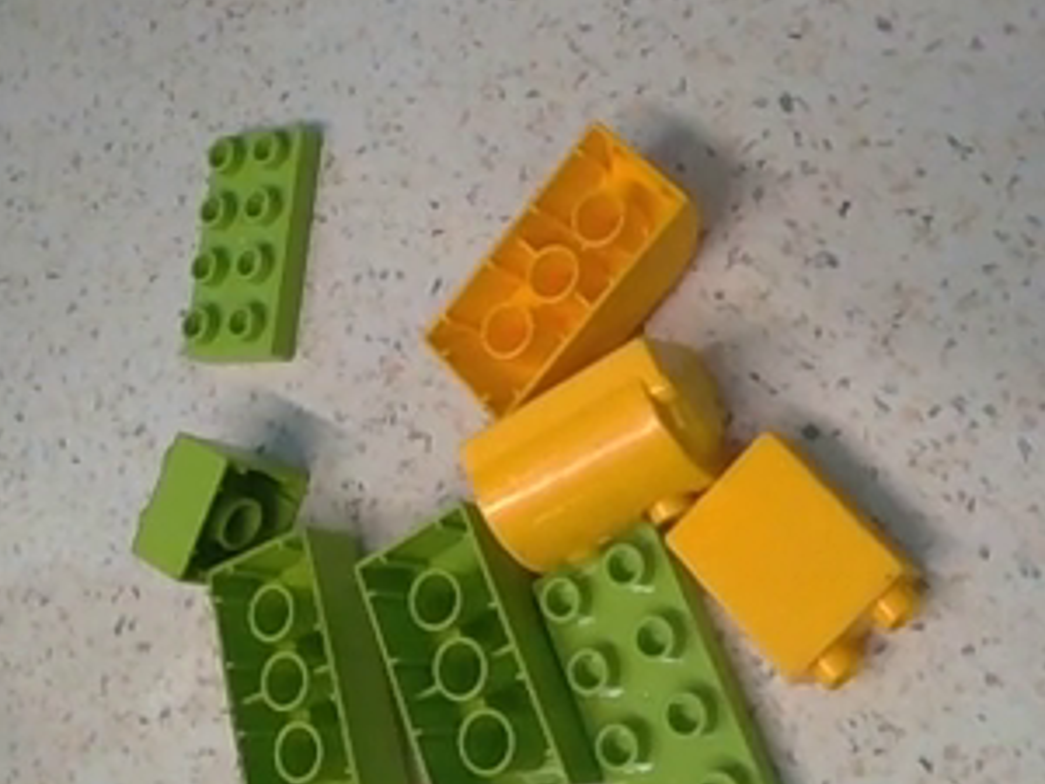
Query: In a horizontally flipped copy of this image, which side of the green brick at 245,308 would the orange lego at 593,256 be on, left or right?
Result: left
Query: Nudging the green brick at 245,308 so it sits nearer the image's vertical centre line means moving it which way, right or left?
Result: right
